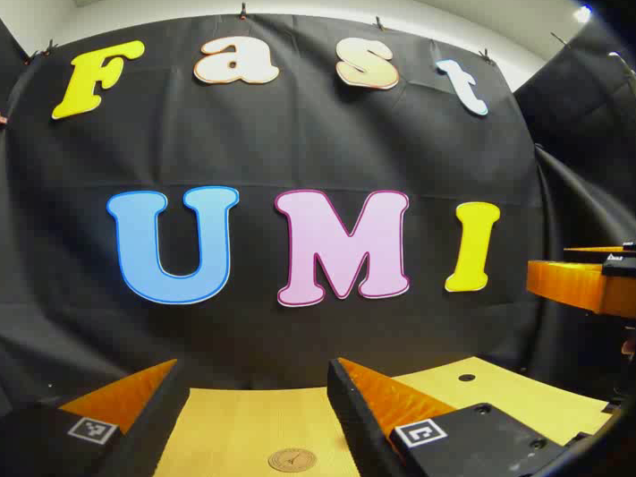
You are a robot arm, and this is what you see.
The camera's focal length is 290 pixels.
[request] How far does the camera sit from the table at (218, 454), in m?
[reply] 0.405m.
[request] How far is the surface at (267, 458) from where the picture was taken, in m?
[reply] 0.412m.
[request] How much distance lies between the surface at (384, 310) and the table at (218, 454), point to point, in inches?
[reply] 22.5in.
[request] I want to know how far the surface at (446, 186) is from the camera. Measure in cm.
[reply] 76.8cm.
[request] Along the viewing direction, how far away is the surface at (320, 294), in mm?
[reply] 696mm.
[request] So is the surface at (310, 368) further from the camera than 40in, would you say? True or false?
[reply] False.
